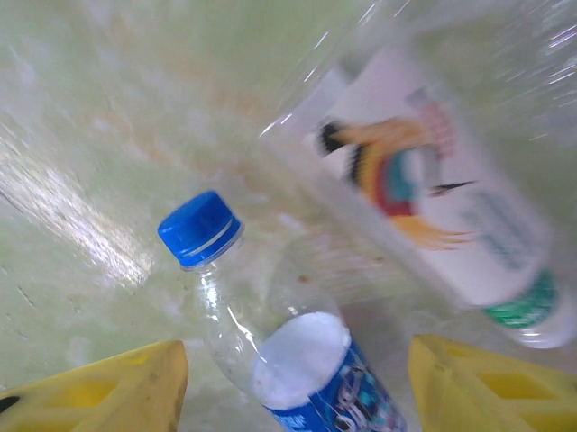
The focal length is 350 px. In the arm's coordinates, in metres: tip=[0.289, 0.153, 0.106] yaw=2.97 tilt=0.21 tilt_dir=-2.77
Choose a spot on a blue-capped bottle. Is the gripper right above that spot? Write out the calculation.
Blue-capped bottle: at (319, 391)
Going straight down, the gripper lands at: (261, 227)
Gap right in the image ~ 0.018 m
Gap up in the image ~ -0.061 m
Image right, in the arm's axes = (cos(yaw), sin(yaw)) = (cos(2.97), sin(2.97)) = (-0.985, 0.171)
Image up, in the arm's axes = (-sin(yaw), cos(yaw)) = (-0.171, -0.985)
Move = gap right * image right + gap up * image up = 0.018 * (-0.985, 0.171) + (-0.061) * (-0.171, -0.985) = (-0.007, 0.063) m
Target = tip + move = (0.289, 0.153) + (-0.007, 0.063) = (0.282, 0.216) m
Distance to move = sqrt((-0.007)**2 + 0.063**2) = 0.063 m
Lined up (within 0.02 m)? 0.063 >= 0.02, so no
